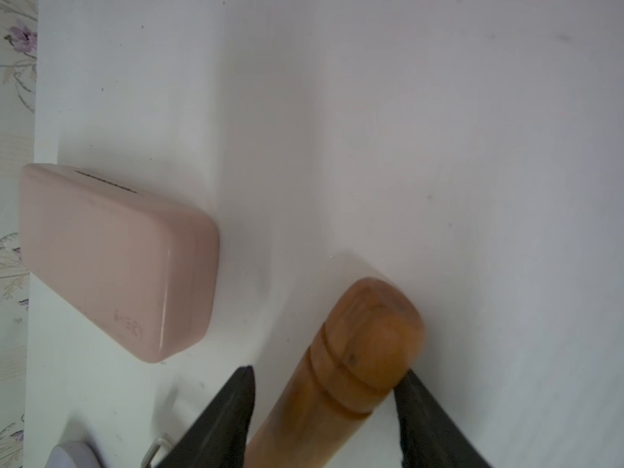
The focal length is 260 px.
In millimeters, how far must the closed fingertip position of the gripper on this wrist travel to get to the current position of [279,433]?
23

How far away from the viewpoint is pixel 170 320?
0.121 metres

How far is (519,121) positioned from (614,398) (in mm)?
76

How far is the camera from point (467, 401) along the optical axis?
0.088 metres

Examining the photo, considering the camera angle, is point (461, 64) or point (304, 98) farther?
point (304, 98)

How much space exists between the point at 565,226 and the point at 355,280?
0.065 m

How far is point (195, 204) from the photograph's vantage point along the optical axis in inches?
5.60

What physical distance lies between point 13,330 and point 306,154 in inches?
15.88

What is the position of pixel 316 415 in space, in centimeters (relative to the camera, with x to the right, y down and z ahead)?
(0.2, 5.6, 8.7)

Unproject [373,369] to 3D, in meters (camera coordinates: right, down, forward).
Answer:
(0.019, 0.038, 0.080)

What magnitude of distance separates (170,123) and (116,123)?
0.180 ft

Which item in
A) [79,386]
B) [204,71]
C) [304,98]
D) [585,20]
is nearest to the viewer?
[585,20]

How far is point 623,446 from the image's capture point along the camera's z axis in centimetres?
7.0

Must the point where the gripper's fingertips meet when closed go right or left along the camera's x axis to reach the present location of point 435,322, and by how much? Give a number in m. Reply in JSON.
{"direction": "right", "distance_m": 0.040}

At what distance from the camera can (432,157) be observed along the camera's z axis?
8.6 centimetres

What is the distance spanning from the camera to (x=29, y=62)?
9.63 inches

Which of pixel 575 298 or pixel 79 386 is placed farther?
pixel 79 386

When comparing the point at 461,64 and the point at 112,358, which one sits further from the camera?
the point at 112,358

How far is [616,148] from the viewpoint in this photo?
0.216 ft

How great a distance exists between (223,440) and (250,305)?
0.205 feet

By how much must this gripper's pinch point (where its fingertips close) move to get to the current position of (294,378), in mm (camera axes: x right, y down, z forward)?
(-9, -1, 0)

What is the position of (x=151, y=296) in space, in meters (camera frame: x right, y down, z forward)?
(-0.072, 0.026, 0.120)

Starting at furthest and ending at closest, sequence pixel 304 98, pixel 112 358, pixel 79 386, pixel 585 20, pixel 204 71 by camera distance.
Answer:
pixel 79 386 > pixel 112 358 > pixel 204 71 > pixel 304 98 > pixel 585 20

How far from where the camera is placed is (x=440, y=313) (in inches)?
3.53

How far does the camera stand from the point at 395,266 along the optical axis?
0.095 meters

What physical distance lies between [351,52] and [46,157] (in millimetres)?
273

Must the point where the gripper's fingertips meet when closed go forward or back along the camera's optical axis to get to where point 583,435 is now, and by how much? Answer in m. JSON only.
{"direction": "back", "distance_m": 0.022}
